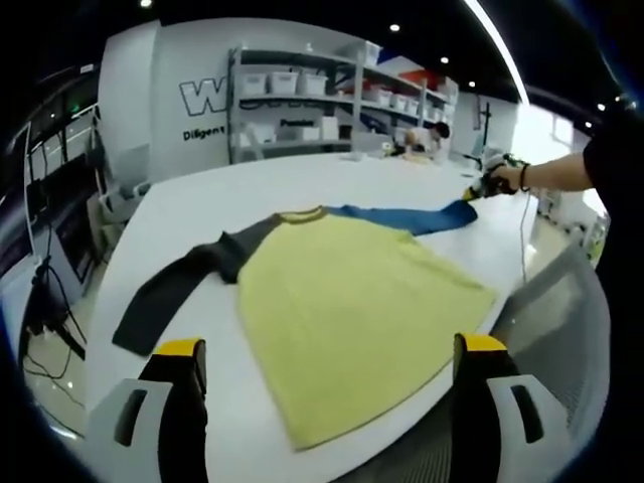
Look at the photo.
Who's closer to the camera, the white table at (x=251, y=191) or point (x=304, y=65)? The white table at (x=251, y=191).
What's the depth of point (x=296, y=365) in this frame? 0.20 m.
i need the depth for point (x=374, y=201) 0.60 m.
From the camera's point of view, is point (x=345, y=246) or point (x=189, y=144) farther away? Point (x=189, y=144).
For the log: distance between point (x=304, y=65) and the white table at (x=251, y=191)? 2.72 m.
